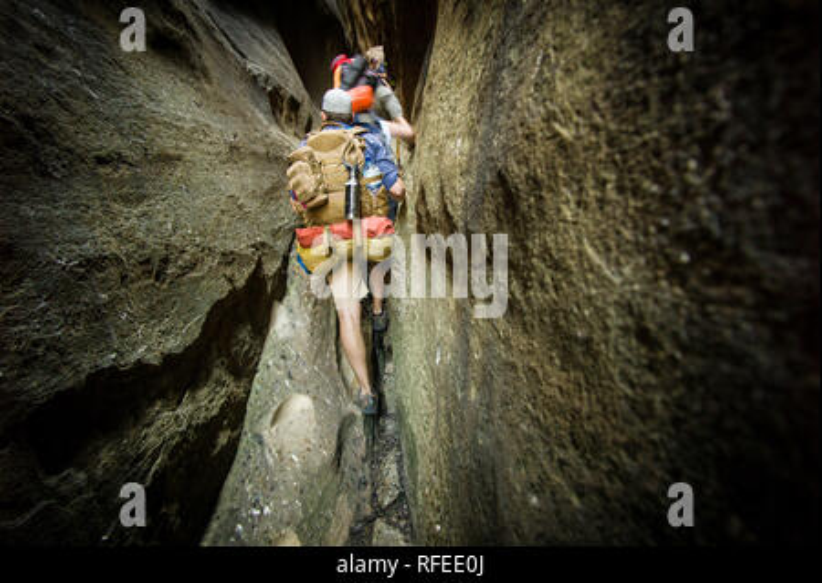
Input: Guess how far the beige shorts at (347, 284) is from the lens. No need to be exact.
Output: 186 cm
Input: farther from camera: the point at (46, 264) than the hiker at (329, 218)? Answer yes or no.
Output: no
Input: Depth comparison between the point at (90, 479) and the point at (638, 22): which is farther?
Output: the point at (90, 479)
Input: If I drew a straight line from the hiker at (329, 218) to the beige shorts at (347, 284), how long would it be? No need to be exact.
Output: 36 cm
